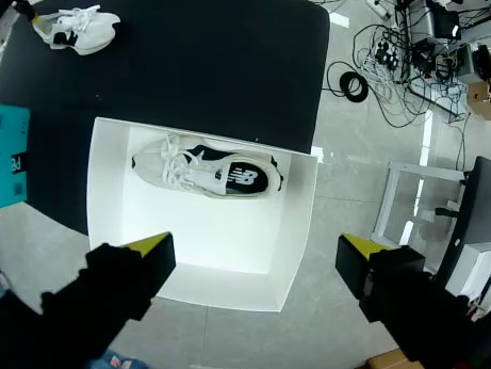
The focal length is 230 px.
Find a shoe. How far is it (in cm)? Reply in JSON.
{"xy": [178, 162], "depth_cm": 38.3}
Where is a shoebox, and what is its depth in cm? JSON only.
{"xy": [240, 249], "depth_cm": 48.2}
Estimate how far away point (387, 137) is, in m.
1.311
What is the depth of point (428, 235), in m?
1.390
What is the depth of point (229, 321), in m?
1.320
